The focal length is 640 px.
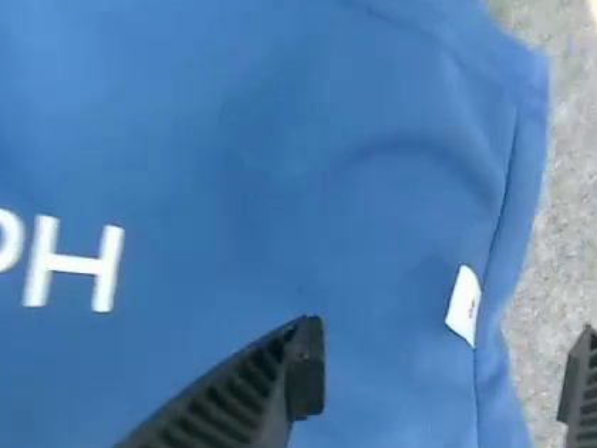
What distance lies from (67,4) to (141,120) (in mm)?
34

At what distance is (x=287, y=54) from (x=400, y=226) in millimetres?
68

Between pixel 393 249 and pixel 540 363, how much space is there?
0.303ft

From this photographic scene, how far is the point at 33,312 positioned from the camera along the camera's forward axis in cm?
17.0

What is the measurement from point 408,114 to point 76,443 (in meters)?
0.140

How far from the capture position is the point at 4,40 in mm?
168

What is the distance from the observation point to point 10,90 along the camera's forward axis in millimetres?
169

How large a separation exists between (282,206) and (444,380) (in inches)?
3.41

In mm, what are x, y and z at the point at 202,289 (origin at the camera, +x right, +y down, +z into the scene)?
(-27, 19, 187)

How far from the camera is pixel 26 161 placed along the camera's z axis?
17.0 cm

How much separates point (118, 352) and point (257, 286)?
1.67 inches

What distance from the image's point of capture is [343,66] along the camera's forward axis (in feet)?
0.684

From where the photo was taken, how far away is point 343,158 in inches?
8.21

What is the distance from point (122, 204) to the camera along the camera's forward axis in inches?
7.03

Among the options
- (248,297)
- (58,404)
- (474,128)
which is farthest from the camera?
(474,128)

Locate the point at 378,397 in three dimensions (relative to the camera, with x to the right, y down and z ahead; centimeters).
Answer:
(2.7, 5.8, 21.3)

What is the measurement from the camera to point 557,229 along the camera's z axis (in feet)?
0.838

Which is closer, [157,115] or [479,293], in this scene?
[157,115]

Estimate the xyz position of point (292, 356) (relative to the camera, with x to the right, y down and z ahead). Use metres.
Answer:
(-0.001, 0.024, 0.117)

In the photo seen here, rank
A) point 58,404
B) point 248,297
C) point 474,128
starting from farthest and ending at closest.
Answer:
point 474,128 → point 248,297 → point 58,404

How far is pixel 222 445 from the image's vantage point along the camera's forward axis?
94 millimetres

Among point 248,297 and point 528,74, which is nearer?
point 248,297

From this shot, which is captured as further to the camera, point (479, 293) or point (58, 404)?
point (479, 293)
